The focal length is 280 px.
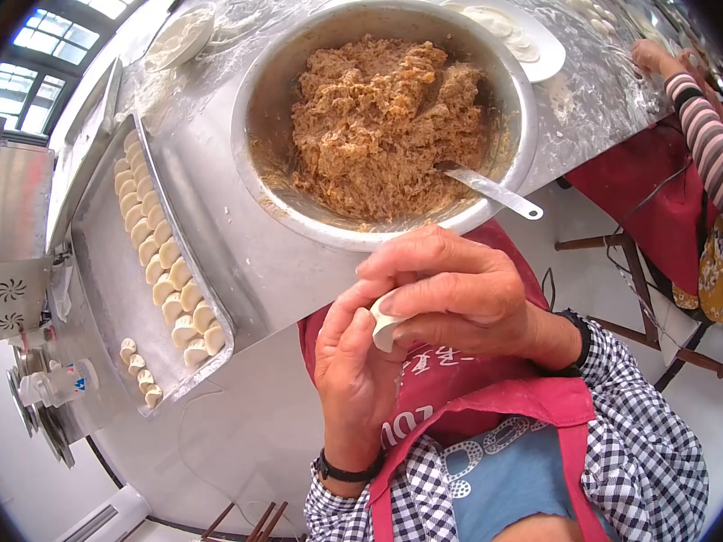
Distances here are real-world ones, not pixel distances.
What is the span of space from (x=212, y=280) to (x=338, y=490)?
0.987ft

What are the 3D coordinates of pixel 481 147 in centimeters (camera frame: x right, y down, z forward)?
(12.5, -13.0, 25.0)

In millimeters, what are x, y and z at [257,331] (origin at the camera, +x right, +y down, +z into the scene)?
(-132, 75, 326)

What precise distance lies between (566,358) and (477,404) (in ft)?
0.362

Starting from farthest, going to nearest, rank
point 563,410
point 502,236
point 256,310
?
point 502,236 → point 256,310 → point 563,410

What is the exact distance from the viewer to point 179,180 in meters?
0.349

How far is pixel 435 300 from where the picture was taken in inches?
5.59

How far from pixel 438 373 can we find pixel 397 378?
70mm

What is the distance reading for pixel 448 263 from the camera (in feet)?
0.488

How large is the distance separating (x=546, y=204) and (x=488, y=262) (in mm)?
842

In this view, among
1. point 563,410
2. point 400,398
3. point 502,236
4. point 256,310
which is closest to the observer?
point 563,410

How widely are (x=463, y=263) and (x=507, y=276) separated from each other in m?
0.027

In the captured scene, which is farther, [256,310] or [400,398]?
[256,310]

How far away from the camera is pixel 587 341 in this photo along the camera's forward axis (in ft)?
0.643

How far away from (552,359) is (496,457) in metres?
0.095

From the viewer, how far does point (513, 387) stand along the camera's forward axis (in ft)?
0.558

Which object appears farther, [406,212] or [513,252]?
[513,252]

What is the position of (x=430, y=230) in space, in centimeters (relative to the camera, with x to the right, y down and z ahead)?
(4.2, -2.5, 16.5)

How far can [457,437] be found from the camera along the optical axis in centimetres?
20.6

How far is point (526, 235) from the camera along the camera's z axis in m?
0.813

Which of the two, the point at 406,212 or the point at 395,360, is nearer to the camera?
the point at 395,360

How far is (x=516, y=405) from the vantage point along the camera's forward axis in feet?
0.501

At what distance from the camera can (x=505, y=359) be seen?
0.793 feet
